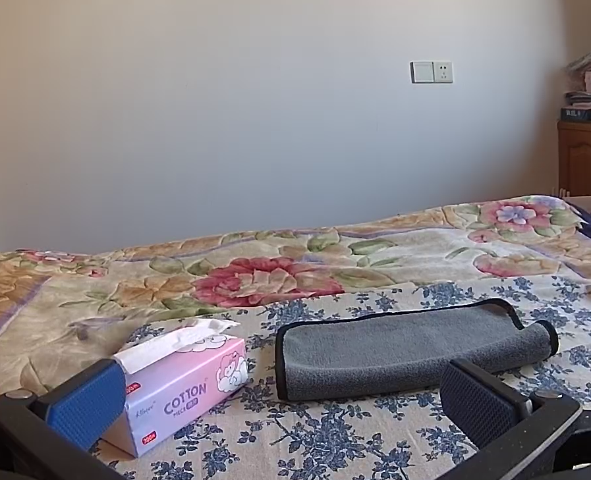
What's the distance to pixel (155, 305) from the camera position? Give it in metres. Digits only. 0.789
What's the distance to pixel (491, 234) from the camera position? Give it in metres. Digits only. 1.015
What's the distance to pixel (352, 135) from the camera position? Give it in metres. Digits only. 1.809
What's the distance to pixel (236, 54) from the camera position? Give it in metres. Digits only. 1.702
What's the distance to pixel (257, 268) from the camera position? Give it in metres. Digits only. 0.942
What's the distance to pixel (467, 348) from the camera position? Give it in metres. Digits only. 0.499
